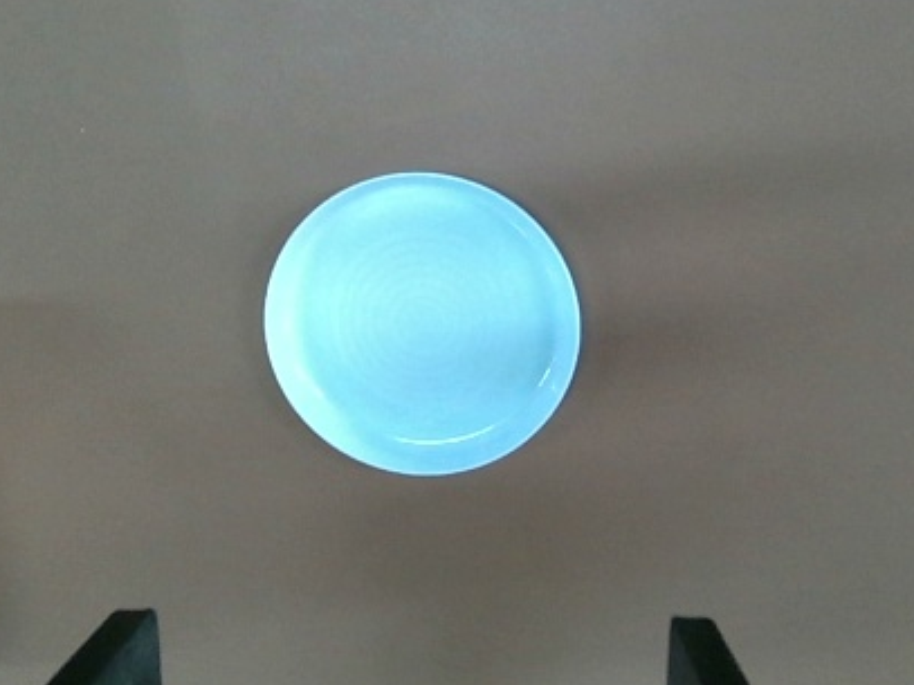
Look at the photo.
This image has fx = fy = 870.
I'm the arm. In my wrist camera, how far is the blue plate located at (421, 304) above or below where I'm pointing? Up by 2.8 cm
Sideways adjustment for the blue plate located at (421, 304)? Left by 2.1 cm
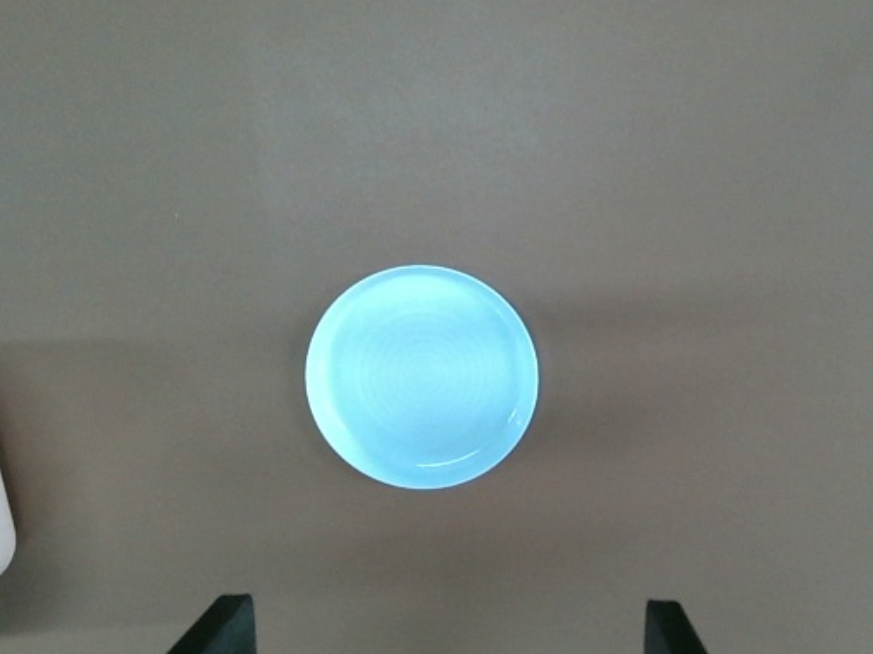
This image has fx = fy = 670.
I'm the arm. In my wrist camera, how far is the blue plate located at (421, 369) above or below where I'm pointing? Up by 1.8 cm
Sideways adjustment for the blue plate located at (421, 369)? Left by 5.0 cm
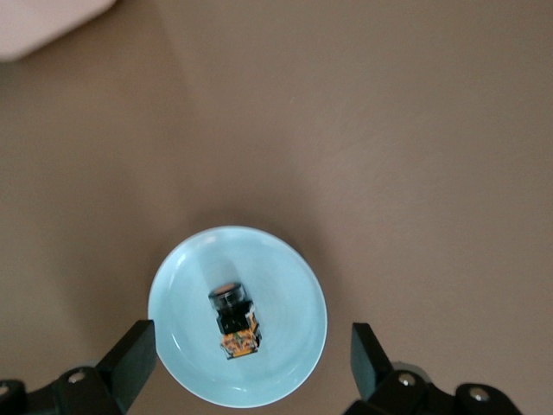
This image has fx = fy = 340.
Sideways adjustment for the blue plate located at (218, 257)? Left by 5.1 cm
